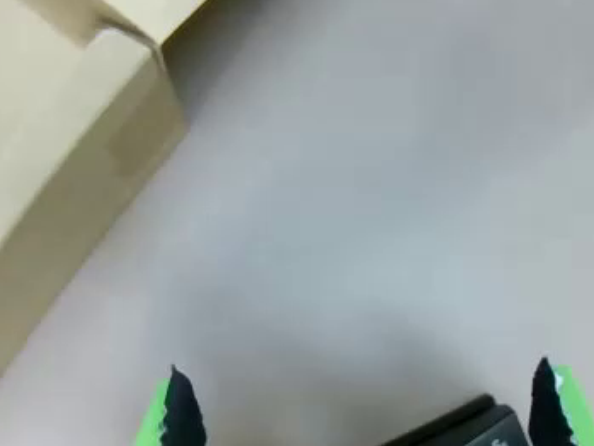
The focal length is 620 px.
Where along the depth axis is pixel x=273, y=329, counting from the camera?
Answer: 249 mm.
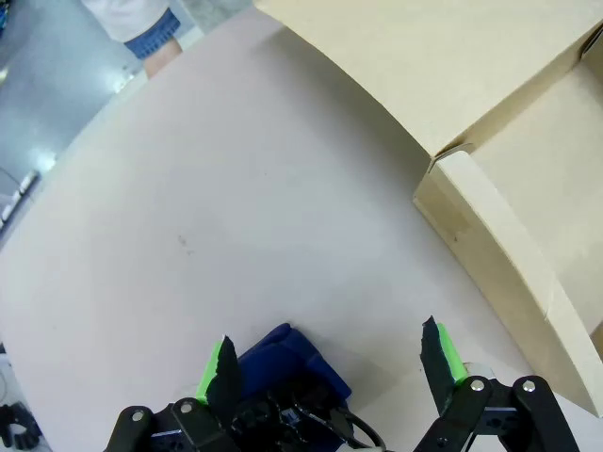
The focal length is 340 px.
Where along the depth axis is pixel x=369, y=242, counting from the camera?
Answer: 243 mm.
